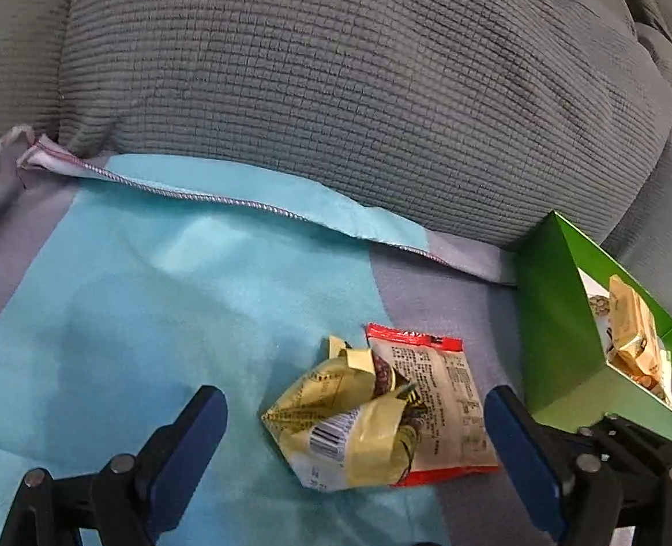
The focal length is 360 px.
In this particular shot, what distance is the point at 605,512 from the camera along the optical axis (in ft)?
0.15

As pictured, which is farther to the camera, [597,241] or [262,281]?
[597,241]

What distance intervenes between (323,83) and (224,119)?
0.07 meters

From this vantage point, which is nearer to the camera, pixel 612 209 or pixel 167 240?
pixel 167 240

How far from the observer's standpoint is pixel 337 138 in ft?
0.75

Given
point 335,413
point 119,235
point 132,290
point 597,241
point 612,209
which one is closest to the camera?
point 335,413

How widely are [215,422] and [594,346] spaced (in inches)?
8.11

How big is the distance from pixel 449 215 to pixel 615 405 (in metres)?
0.20

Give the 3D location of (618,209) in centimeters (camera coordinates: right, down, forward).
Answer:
(35.3, -8.8, 33.9)

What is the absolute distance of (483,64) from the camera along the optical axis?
0.671ft

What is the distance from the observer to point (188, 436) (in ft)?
0.28

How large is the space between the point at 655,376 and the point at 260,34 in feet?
1.29

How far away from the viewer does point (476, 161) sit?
24.4 centimetres

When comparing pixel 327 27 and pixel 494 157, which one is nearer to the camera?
pixel 327 27

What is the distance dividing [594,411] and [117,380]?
27.8 cm

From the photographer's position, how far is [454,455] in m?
0.16

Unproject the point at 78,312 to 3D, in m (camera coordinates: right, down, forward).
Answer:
(-0.138, 0.018, 0.152)

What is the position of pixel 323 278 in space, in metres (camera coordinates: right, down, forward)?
(-0.009, 0.004, 0.238)

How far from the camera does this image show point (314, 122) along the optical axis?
219 mm

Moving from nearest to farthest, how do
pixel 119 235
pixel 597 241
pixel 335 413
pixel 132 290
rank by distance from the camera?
pixel 335 413 < pixel 132 290 < pixel 119 235 < pixel 597 241

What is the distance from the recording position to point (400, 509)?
0.14m

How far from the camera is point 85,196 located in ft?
0.70

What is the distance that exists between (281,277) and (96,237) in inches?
5.05
